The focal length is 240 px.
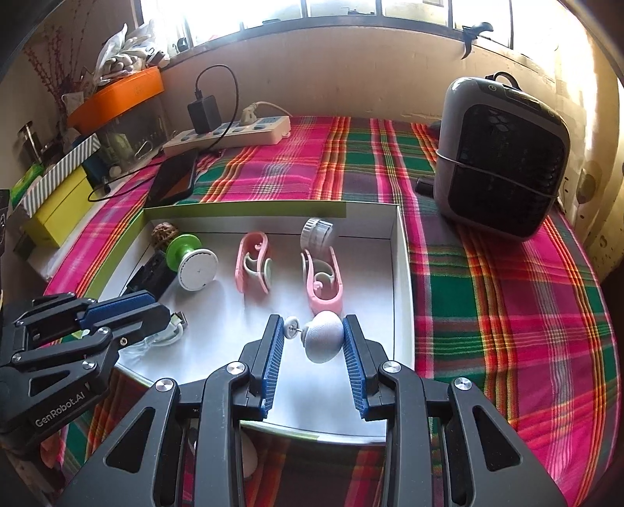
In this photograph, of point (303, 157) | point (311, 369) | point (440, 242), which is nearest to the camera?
point (311, 369)

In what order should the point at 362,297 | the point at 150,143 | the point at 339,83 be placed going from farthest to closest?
1. the point at 150,143
2. the point at 339,83
3. the point at 362,297

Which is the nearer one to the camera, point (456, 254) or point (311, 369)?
point (311, 369)

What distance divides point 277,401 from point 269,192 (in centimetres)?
20.0

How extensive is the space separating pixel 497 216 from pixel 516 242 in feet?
0.170

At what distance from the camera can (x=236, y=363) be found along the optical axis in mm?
80

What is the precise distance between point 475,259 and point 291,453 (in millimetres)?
190

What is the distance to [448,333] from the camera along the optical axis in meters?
0.131

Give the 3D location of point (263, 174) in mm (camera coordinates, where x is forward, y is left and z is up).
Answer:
(266, 55, 102)

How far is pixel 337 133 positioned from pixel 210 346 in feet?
1.137

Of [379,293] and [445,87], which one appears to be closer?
[379,293]

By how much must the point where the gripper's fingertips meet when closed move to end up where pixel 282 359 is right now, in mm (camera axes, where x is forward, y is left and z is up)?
(4, 17, -21)

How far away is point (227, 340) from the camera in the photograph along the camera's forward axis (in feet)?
0.472

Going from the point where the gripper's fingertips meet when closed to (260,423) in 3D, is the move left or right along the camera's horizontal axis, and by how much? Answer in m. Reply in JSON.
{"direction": "left", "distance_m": 0.028}

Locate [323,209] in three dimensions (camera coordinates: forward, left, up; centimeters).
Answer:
(17.1, -1.0, 3.8)

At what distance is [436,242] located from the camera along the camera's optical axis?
0.180 metres

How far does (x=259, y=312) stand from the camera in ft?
0.510

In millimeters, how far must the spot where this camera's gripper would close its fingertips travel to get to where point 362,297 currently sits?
43

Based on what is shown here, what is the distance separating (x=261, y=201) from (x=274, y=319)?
99mm

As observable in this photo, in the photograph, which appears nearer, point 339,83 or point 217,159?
point 217,159

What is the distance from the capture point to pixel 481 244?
0.564 feet

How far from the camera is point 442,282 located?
15.6cm

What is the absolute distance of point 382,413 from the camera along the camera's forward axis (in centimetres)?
6.5

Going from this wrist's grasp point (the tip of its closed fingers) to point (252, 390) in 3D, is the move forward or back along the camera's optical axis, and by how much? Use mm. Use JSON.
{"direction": "back", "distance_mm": 57}

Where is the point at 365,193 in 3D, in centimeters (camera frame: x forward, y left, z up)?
(22.8, -5.4, 6.8)

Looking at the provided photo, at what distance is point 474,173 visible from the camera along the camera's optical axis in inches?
5.65

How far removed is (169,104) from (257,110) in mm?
276
